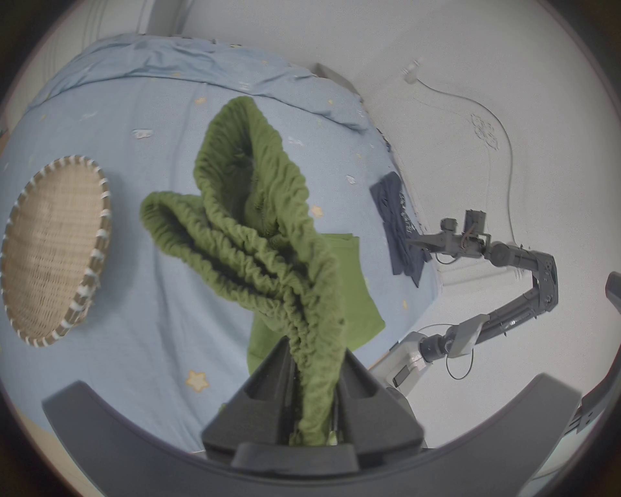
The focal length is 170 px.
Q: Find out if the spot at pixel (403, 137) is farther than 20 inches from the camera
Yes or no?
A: Yes
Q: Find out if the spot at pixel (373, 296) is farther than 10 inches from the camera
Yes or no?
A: Yes
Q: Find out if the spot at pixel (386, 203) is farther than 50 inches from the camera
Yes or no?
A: No
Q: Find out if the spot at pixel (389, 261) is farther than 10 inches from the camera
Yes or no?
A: Yes
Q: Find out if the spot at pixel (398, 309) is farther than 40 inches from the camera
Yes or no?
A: No
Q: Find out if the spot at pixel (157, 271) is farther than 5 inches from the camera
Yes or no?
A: Yes
